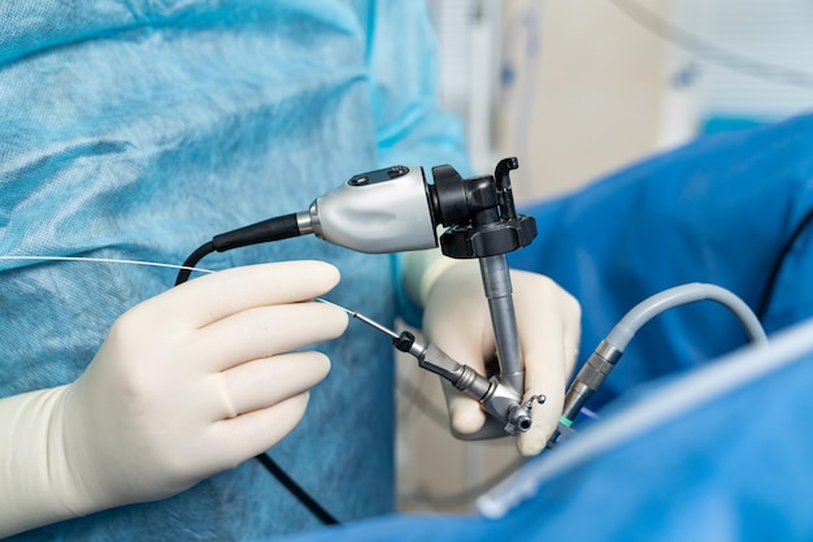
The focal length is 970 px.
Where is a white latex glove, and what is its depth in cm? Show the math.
Pixel: (478, 343)
Endpoints: (429, 258), (561, 411)
Size in the image = sqrt((561 - 429)^2 + (411 - 258)^2) = 202 px
Physical size ≈ 10.3 cm
Distance = focal length * physical size / size in the image = 970 * 10.3 / 202 = 49.5 cm
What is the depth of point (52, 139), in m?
0.427
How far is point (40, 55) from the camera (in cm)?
43.4
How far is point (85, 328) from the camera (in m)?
0.432
